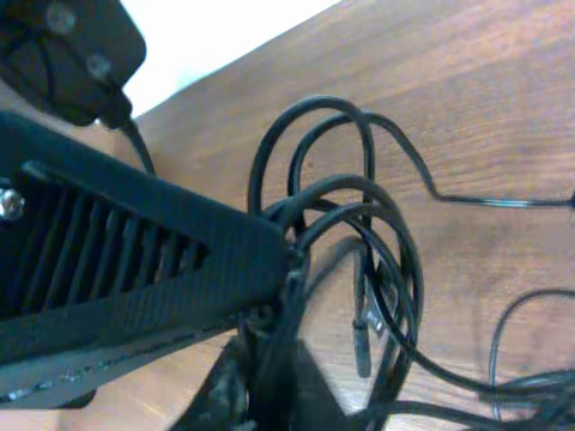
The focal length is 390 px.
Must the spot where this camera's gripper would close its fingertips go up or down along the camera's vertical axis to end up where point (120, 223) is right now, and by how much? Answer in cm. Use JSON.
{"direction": "up", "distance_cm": 3.3}

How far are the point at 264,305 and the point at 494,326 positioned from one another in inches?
9.77

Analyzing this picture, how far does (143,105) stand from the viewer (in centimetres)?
77.9

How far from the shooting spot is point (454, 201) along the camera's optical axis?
31.1cm

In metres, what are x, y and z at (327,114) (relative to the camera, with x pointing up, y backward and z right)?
(0.111, -0.427, 0.044)

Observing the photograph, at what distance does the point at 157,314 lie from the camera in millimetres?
74

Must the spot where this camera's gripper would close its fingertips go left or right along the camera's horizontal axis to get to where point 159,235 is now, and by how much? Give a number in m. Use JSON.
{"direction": "left", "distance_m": 0.024}

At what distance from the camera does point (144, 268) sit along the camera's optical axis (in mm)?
80

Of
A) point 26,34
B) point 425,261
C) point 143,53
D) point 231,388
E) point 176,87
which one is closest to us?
point 231,388

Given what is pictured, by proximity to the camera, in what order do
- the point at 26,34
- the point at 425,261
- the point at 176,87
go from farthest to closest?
1. the point at 176,87
2. the point at 425,261
3. the point at 26,34

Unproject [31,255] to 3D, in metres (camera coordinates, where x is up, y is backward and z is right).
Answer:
(-0.009, -0.083, -0.057)

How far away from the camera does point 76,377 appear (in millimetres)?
85

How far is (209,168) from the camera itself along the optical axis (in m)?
0.57

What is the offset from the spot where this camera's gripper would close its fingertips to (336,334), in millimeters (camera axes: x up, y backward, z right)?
(-75, -263, 48)

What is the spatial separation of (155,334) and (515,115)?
310 mm

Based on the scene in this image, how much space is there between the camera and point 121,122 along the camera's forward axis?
15.2cm

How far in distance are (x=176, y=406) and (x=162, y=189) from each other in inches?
19.71

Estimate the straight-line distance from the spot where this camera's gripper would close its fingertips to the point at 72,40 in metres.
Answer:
0.12

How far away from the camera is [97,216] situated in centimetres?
8.4

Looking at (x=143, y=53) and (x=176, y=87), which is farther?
(x=176, y=87)

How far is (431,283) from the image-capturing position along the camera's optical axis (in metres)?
0.31

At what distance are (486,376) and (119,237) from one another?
27.3 centimetres

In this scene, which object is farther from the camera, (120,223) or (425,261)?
(425,261)

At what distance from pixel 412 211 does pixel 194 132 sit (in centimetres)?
41.6

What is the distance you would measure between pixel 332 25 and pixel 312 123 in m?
0.12

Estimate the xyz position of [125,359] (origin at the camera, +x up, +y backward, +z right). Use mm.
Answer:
(-31, -82, -35)
